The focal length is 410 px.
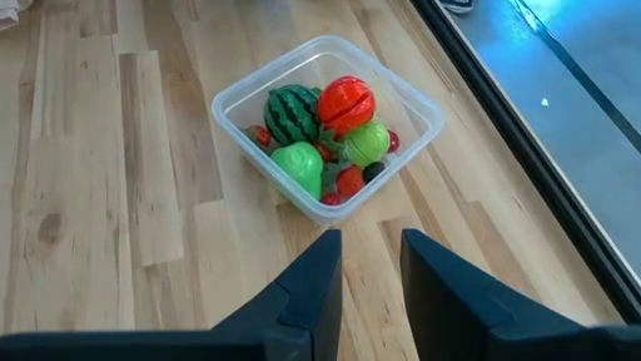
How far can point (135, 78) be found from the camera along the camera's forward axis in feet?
1.58

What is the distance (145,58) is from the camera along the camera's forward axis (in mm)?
501

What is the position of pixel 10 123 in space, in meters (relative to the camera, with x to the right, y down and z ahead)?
(-0.325, -0.060, 0.431)

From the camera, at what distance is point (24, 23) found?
1.703ft

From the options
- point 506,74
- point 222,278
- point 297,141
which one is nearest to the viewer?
point 222,278

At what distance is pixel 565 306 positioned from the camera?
1.217 feet

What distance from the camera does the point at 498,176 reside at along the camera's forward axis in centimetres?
44.8

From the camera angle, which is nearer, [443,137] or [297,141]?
[297,141]

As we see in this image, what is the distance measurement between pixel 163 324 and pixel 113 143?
20.1cm

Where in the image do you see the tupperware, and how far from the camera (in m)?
(423, 108), 0.398 m

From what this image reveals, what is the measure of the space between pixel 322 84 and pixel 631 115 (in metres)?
2.08

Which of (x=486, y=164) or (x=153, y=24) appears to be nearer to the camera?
(x=486, y=164)

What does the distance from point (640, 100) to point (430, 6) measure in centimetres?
198.7

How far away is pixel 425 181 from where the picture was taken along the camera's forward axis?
43.5 cm

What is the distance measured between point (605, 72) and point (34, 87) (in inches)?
96.74

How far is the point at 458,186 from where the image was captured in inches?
17.15

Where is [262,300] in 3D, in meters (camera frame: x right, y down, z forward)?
(-0.010, 0.020, 0.068)

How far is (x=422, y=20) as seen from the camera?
59.2 centimetres
